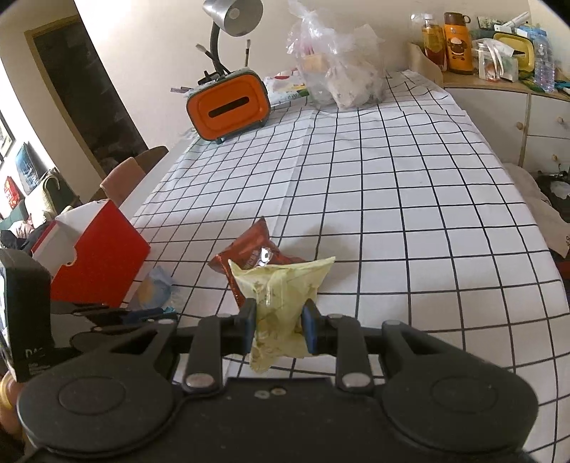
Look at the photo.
Would you say the pale yellow packet seen at [281, 296] lies more than 110 mm from where the camera is?
Answer:
Yes.
Would you say the point at [149, 245] lies more than 200 mm from where the camera is?
Answer:
Yes.
Would you say the point at [485, 158] lies more than 200 mm from where the camera is?
Answer:
Yes.
Would you say the point at [110, 256] lies more than 600 mm from where the camera is?
Answer:
No.
Would you say the point at [472, 198] lies more than 520 mm from where the camera is?
Answer:
No.
